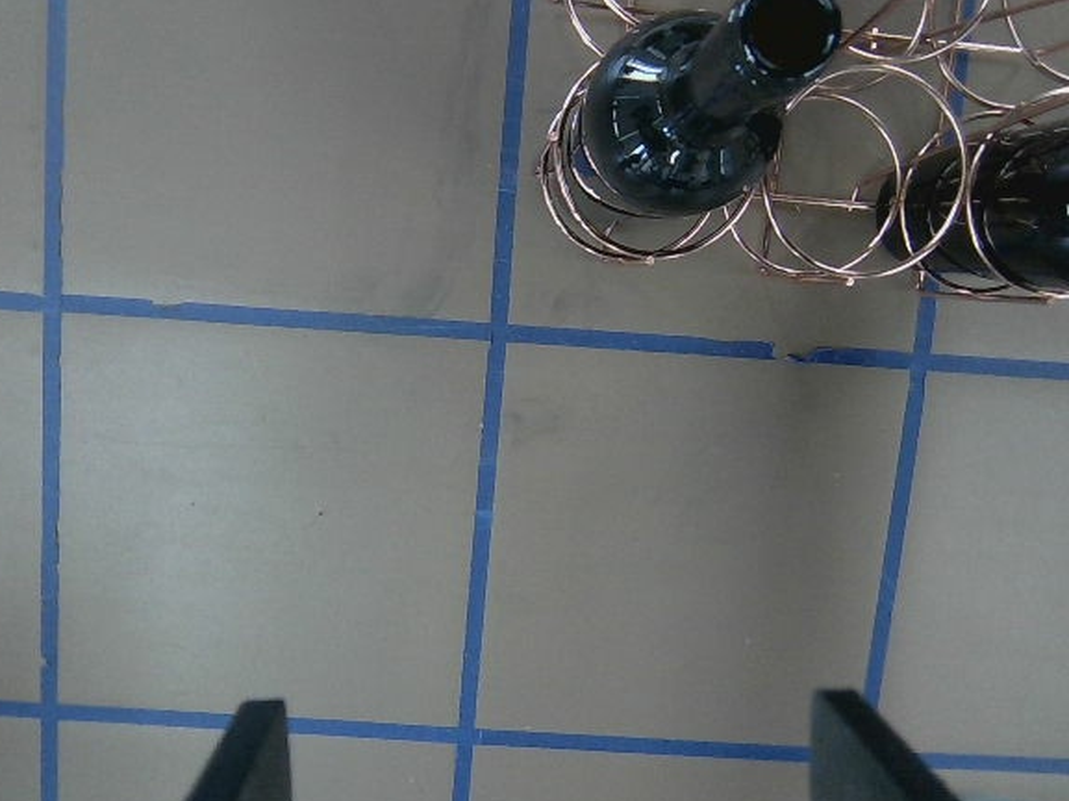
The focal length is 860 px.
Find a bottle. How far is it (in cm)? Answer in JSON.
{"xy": [684, 104], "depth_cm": 26.9}
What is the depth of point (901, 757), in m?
0.120
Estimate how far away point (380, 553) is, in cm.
49.0
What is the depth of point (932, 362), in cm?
47.9
